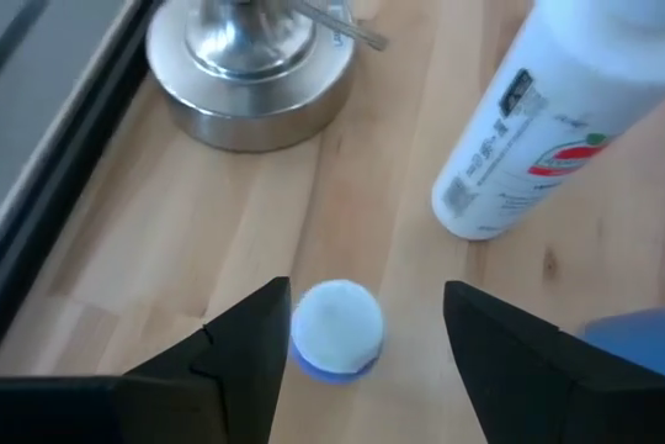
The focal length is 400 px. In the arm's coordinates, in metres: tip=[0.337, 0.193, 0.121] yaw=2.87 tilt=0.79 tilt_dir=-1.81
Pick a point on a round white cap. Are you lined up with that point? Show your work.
Round white cap: at (338, 326)
Where the gripper would land if it went straight down: (367, 304)
Error right in the picture ≈ -0.010 m
Error up in the picture ≈ -0.006 m
Picture right, in the arm's axes = (cos(yaw), sin(yaw)) = (cos(2.87), sin(2.87)) = (-0.963, 0.268)
Picture up, in the arm's axes = (-sin(yaw), cos(yaw)) = (-0.268, -0.963)
Move = error right × picture right + error up × picture up = -0.010 × (-0.963, 0.268) + (-0.006) × (-0.268, -0.963) = (0.011, 0.003) m
New position = tip + move = (0.337, 0.193) + (0.011, 0.003) = (0.348, 0.196) m
Length of the move = √(0.011² + 0.003²) = 0.011 m
Lined up (within 0.02 m)? 0.011 < 0.02, so yes
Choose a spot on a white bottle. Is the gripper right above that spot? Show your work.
White bottle: at (563, 111)
Where the gripper would land if it went straight down: (367, 304)
Error right in the picture ≈ 0.062 m
Error up in the picture ≈ 0.055 m
Picture right, in the arm's axes = (cos(yaw), sin(yaw)) = (cos(2.87), sin(2.87)) = (-0.963, 0.268)
Picture up, in the arm's axes = (-sin(yaw), cos(yaw)) = (-0.268, -0.963)
Move = error right × picture right + error up × picture up = 0.062 × (-0.963, 0.268) + 0.055 × (-0.268, -0.963) = (-0.074, -0.036) m
New position = tip + move = (0.337, 0.193) + (-0.074, -0.036) = (0.263, 0.157) m
Length of the move = √((-0.074)² + (-0.036)²) = 0.082 m
Lined up (within 0.02 m)? 0.082 ≥ 0.02, so no
